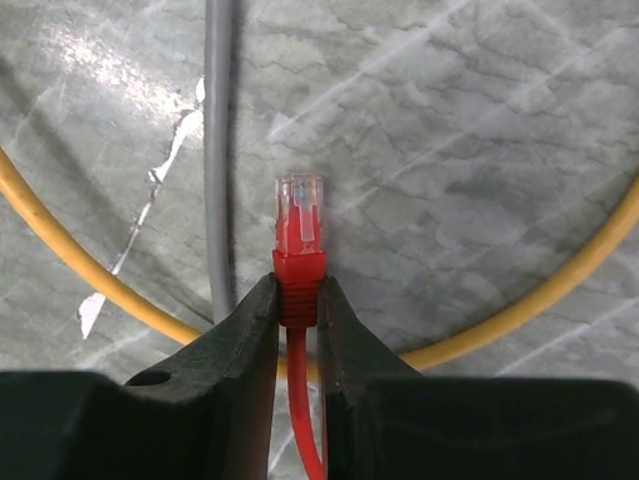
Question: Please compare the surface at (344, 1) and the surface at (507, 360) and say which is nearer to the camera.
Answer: the surface at (344, 1)

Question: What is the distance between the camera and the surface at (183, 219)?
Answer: 14.7 cm

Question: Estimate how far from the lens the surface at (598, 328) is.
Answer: 15.6 cm

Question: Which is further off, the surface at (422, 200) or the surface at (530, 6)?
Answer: the surface at (422, 200)

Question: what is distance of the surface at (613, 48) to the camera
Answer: 12.3 cm

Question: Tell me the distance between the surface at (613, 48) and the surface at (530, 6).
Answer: 2.4 cm

